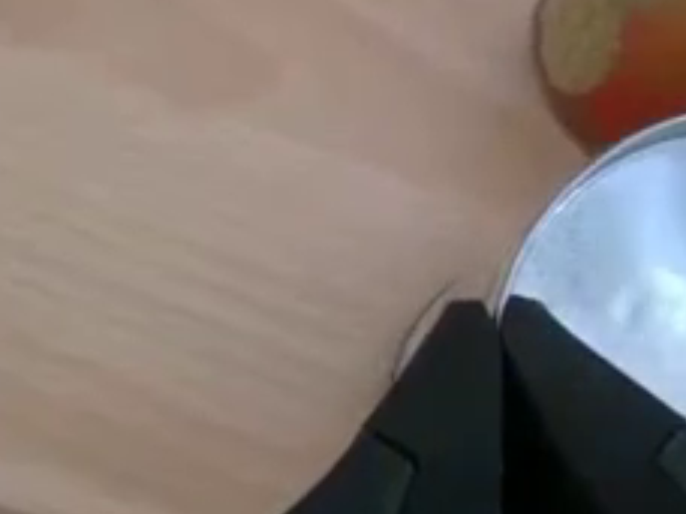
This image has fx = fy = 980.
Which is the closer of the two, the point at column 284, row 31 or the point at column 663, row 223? The point at column 663, row 223.
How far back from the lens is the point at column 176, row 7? Approximately 23.0 cm.
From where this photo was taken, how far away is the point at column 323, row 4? Approximately 23.4 cm.
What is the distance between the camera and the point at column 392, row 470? Approximately 7.0 cm.
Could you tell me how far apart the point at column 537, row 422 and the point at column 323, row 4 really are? Approximately 17.0 cm.
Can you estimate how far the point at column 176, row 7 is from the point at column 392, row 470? Approximately 18.1 cm.
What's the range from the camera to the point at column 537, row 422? Approximately 8.3 cm.
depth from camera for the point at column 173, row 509 Approximately 21.1 cm.
